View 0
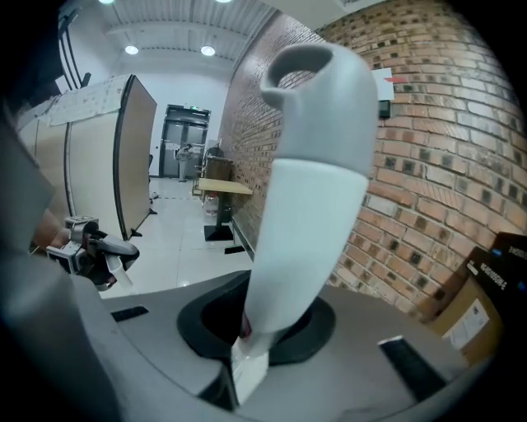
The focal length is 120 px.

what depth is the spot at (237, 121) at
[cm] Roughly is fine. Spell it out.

two hundred twenty-six centimetres

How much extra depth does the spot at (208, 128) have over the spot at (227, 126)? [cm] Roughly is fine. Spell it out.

one hundred forty-three centimetres

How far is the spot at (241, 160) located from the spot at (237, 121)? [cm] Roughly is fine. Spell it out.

one hundred sixteen centimetres

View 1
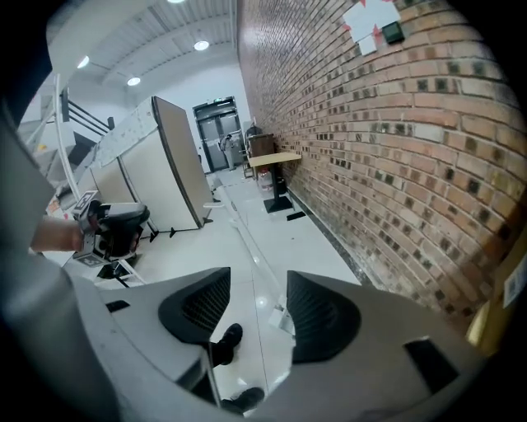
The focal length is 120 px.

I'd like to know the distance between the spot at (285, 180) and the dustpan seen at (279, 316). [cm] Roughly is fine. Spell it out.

two hundred three centimetres

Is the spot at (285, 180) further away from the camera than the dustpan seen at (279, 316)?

yes

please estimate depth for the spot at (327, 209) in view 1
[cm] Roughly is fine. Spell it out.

one hundred seven centimetres

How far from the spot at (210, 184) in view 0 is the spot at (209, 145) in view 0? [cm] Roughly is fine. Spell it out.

four hundred thirteen centimetres

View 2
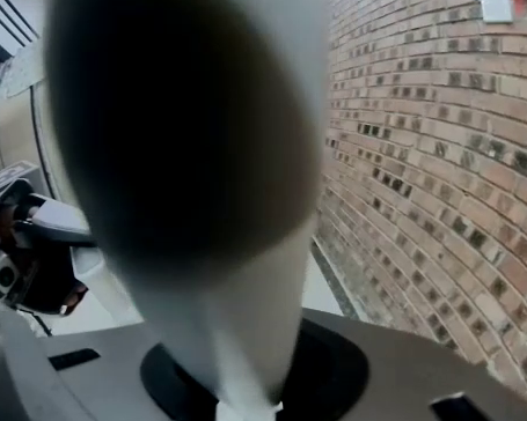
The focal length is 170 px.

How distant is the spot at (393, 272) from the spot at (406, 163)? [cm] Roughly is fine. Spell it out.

forty-three centimetres

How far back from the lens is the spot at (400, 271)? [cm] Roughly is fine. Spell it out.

fifty-six centimetres

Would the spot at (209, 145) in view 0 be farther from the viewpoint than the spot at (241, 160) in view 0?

yes

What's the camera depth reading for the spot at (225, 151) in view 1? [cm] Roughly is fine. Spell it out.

four hundred ninety-five centimetres

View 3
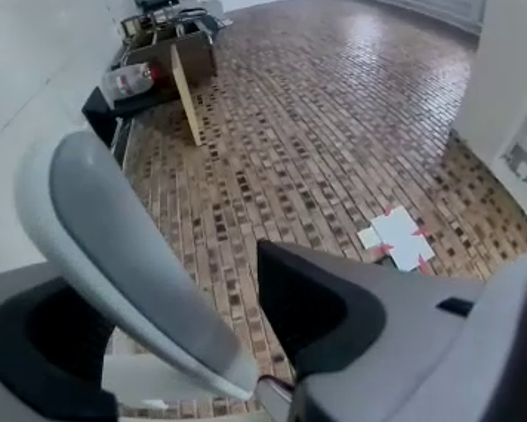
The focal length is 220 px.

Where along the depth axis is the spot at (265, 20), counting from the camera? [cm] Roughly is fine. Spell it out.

three hundred twenty-six centimetres

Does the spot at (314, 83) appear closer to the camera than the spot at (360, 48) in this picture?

yes

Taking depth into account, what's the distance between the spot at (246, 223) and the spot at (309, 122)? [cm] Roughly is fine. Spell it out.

ninety centimetres

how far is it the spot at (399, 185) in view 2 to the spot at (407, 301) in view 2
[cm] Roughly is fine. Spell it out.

forty-five centimetres

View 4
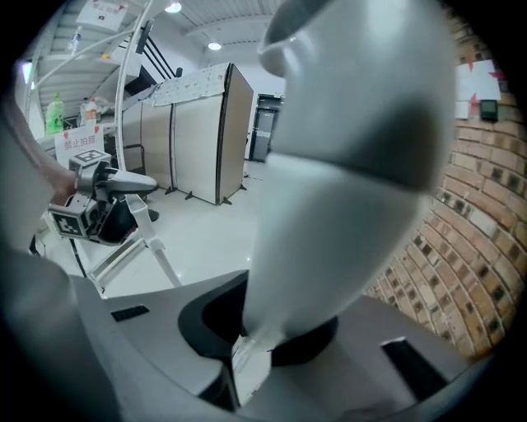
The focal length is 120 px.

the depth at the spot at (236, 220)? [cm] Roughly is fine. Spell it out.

one hundred fifty-three centimetres

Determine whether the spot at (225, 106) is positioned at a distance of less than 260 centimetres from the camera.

yes

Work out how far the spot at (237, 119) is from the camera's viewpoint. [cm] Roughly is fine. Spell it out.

one hundred forty-seven centimetres

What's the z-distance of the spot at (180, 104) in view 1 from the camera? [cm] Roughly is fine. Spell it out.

three hundred ninety-eight centimetres

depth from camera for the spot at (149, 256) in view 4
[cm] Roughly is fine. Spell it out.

eighty-three centimetres

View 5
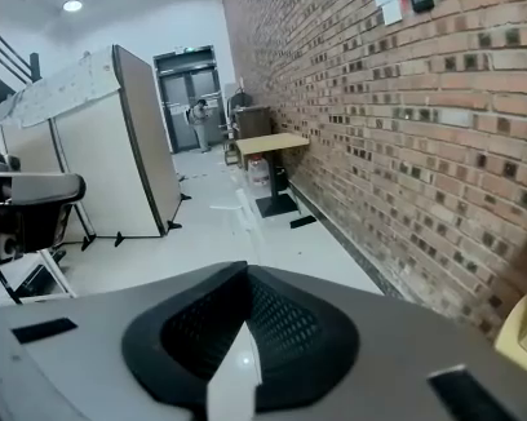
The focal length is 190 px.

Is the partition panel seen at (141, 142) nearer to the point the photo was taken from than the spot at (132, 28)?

yes

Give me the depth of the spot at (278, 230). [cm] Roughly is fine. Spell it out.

one hundred seventy-seven centimetres

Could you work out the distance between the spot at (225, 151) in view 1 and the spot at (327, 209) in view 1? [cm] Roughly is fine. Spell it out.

five hundred seven centimetres

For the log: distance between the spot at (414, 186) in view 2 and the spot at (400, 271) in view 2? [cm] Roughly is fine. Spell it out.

thirty-two centimetres

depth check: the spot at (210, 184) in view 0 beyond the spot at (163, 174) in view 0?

no

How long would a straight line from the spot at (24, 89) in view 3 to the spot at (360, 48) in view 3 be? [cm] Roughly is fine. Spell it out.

three hundred twenty centimetres

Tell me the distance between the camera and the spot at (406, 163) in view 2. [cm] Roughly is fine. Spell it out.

fifty-five centimetres

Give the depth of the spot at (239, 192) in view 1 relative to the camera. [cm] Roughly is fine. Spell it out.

two hundred sixty-eight centimetres

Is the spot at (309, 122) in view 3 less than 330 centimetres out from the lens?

yes

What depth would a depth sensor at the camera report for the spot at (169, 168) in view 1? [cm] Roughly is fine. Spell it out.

one hundred twenty-four centimetres

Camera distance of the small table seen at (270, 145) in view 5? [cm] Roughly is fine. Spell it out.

one hundred sixty-two centimetres

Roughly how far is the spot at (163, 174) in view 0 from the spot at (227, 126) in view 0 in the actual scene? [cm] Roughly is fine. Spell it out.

three hundred forty-six centimetres

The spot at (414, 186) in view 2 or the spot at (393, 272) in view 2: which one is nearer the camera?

the spot at (414, 186) in view 2

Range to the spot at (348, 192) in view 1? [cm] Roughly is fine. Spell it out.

seventy-five centimetres

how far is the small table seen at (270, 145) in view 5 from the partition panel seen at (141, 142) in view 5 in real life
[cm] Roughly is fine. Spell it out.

one hundred fifteen centimetres

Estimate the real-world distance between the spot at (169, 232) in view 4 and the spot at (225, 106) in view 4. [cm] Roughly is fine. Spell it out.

one hundred forty-nine centimetres

